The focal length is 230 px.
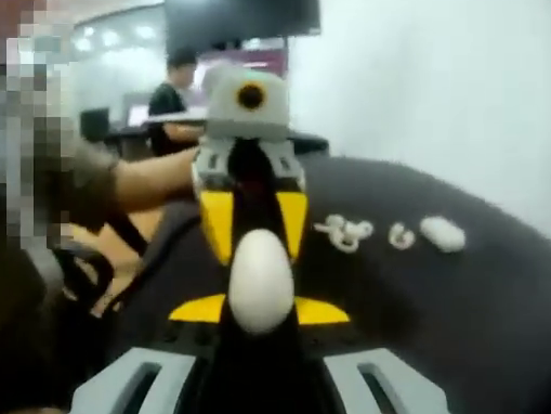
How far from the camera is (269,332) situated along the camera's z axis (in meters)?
0.09

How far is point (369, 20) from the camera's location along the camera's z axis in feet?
2.40

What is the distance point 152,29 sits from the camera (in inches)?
67.43

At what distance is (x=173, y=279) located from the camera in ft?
0.47

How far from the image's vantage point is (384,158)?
0.88 m

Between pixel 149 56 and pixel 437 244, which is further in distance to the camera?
pixel 149 56

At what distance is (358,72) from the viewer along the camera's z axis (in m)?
0.93

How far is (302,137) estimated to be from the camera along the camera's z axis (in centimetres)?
136.6

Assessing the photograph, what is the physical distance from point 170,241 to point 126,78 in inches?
105.54

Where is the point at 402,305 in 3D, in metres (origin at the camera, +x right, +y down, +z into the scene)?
(0.090, 0.070, 0.133)

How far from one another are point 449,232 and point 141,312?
11.37 inches

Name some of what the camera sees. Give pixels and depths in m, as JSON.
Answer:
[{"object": "white egg-shaped charging case", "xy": [260, 281], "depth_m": 0.100}]

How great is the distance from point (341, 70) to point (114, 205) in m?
1.26

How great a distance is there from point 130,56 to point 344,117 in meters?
2.40

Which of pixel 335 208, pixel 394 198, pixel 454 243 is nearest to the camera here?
pixel 454 243

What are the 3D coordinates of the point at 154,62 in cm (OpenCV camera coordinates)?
(-130.0, -156.5, 186.9)

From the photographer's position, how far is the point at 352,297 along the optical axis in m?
0.14

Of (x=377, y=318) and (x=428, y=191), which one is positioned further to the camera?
(x=428, y=191)
